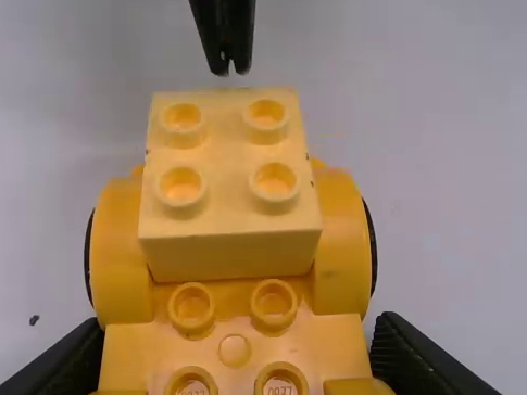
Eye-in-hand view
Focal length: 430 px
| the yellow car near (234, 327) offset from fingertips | left by 0.002 m; up by 0.012 m; back by 0.009 m |
